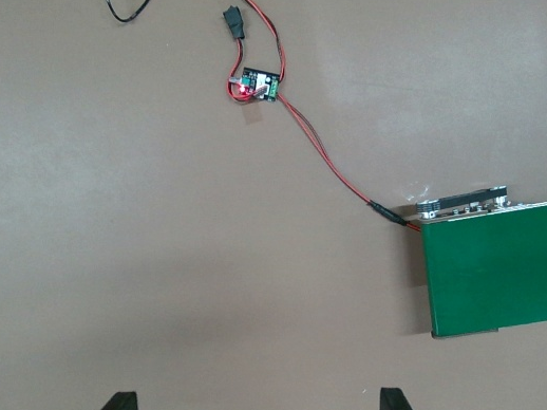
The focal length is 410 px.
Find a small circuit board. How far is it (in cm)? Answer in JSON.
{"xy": [255, 80], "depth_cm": 53.1}
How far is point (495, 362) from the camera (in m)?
0.601
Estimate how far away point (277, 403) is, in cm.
62.5
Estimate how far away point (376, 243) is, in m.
0.576
